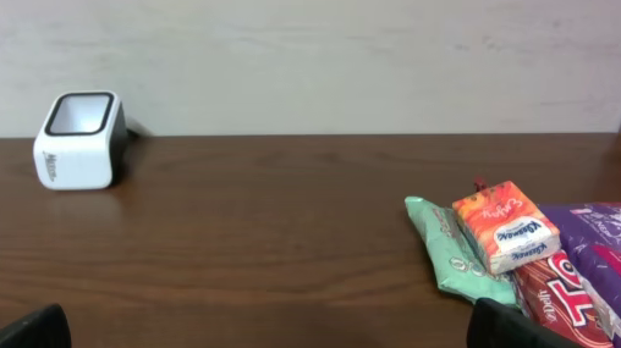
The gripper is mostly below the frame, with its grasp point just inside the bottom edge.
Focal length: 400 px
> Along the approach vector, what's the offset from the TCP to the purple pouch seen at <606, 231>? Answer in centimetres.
20.2
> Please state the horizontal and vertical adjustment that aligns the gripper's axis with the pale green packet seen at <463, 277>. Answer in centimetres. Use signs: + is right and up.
15.7, -11.7
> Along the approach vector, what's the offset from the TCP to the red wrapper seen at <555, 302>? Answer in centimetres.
15.2
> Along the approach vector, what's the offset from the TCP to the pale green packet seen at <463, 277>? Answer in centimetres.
18.5
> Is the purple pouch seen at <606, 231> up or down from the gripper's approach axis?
down
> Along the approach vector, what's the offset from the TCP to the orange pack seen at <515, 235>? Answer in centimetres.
19.4
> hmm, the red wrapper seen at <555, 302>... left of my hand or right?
right
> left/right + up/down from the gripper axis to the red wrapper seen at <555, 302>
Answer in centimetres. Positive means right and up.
20.7, -11.4
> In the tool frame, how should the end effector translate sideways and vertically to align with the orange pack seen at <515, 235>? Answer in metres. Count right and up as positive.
0.194, -0.084
